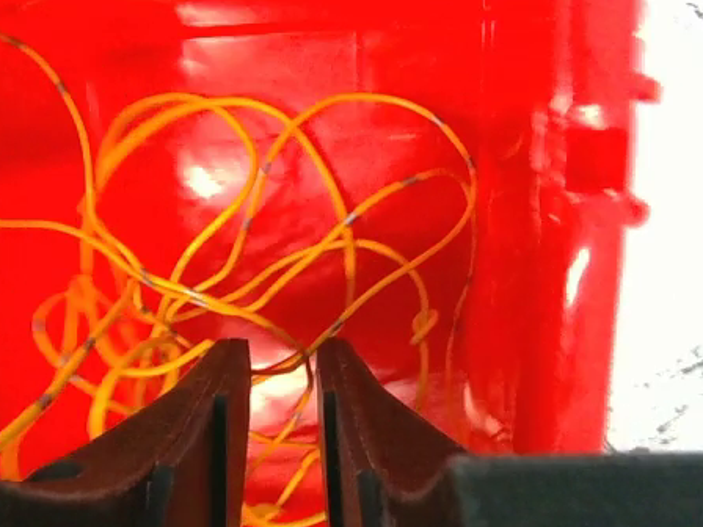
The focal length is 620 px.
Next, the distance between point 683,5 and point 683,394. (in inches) Approx. 3.5 inches.
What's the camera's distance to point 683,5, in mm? Approx. 133 millimetres.
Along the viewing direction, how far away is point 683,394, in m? Approx. 0.154 metres.
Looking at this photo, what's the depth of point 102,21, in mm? Approx. 134 millimetres.
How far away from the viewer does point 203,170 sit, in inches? Approx. 6.1 inches.
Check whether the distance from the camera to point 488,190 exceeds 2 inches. Yes.
